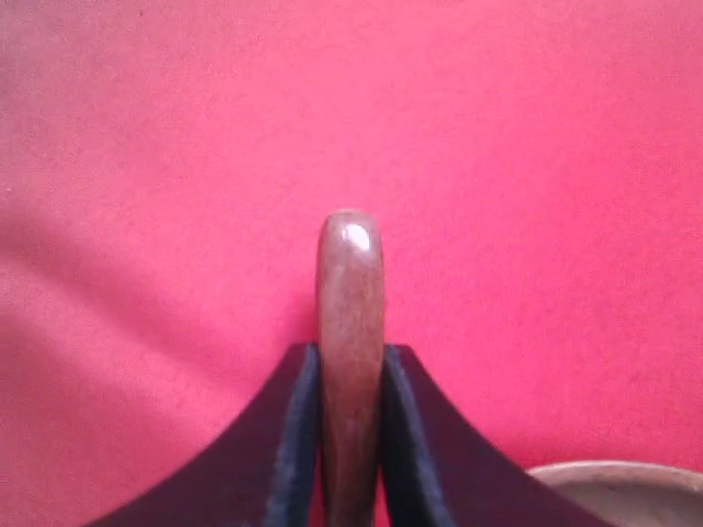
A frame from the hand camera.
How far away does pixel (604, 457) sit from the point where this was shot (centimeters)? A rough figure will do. 13 cm
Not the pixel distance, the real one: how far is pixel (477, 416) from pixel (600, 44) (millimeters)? 99 mm
